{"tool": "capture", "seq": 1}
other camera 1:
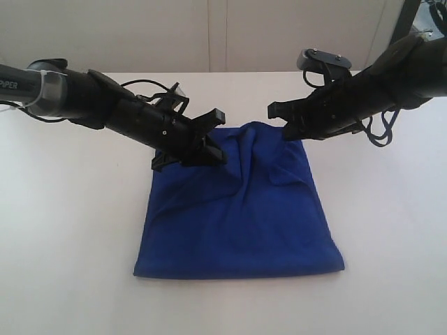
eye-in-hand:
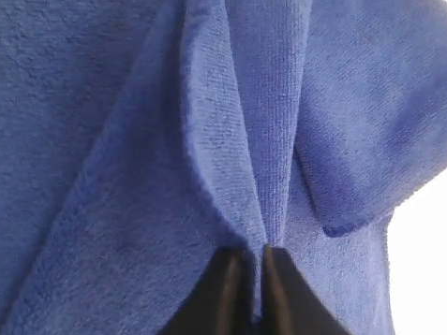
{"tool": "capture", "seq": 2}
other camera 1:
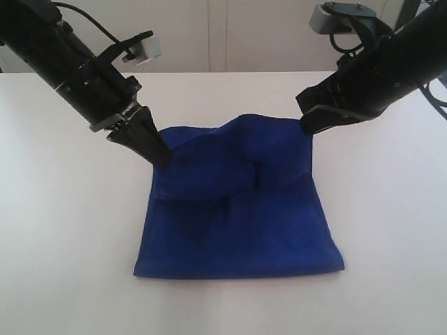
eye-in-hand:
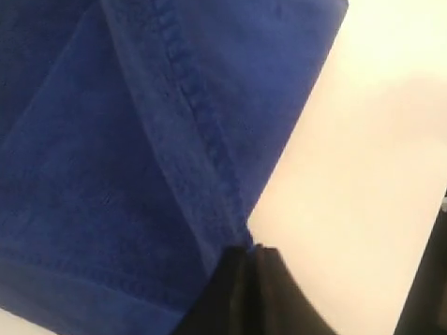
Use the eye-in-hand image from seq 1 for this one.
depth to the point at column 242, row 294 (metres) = 0.105
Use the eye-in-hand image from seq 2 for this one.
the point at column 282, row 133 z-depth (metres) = 0.292
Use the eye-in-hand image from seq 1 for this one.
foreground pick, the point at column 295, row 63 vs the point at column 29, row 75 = point at column 29, row 75
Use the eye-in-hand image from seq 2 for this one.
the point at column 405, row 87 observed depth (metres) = 0.402
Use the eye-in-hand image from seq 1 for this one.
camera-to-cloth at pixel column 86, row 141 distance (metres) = 0.129
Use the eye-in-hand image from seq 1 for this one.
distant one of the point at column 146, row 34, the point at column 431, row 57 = point at column 431, row 57
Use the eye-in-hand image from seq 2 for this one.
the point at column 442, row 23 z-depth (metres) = 0.435
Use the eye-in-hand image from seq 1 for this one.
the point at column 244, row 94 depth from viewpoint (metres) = 0.142
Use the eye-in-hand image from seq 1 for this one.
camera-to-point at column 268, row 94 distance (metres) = 0.142
